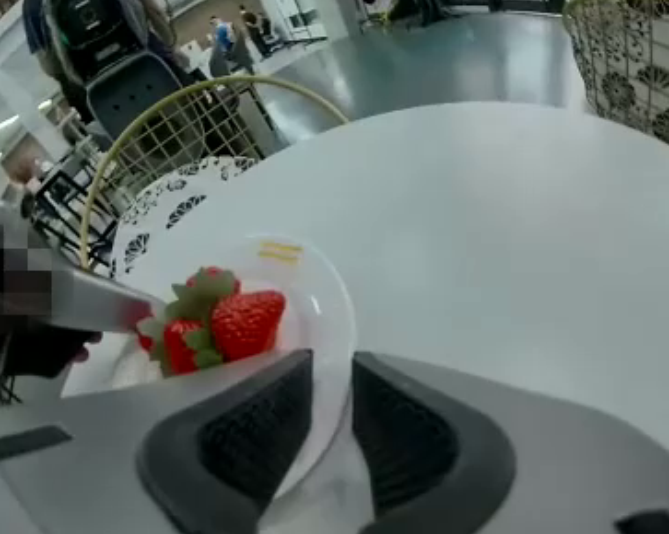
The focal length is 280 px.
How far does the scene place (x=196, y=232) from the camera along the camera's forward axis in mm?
240

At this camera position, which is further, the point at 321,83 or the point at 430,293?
the point at 321,83

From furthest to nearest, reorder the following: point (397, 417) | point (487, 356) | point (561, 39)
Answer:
1. point (561, 39)
2. point (487, 356)
3. point (397, 417)

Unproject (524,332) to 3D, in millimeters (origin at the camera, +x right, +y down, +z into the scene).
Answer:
(82, 31, 109)

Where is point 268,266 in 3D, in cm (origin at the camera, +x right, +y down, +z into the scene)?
(-4.5, 0.0, 18.7)

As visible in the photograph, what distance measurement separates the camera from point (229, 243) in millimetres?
215

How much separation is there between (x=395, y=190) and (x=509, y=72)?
2.381 m

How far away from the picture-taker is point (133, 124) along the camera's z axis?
1.421ft

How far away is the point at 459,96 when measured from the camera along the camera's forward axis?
1677 millimetres

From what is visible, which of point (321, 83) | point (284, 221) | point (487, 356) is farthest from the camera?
point (321, 83)

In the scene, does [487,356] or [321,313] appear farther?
[321,313]

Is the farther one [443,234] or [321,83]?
[321,83]

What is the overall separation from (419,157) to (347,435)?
7.16 inches

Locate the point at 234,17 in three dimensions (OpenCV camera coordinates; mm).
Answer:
(-1753, -4237, 3494)

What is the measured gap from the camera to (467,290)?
0.130m

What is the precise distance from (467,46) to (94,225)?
390.0cm

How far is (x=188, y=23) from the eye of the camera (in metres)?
3.287

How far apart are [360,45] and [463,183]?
154.27 inches

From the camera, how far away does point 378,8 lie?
2.746 metres

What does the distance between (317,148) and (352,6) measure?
4.484m

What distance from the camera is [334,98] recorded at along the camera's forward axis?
7.429 ft

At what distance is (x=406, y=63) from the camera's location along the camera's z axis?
86.92 inches

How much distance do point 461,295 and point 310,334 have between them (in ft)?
0.260
